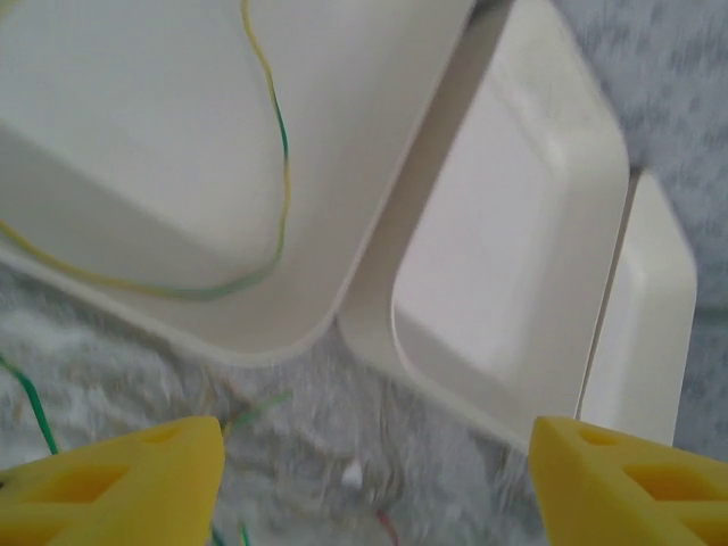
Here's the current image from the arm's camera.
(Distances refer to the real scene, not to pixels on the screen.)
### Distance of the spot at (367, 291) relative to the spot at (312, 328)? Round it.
About 0.07 m.

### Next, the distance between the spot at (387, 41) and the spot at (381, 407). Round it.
About 0.29 m.

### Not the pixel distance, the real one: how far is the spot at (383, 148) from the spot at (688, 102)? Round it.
About 0.36 m.

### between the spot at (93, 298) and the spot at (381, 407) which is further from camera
The spot at (381, 407).

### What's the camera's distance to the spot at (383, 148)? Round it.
About 0.29 m.

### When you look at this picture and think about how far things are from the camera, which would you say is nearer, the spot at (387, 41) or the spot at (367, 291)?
The spot at (367, 291).

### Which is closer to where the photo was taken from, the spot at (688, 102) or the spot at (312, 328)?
The spot at (312, 328).

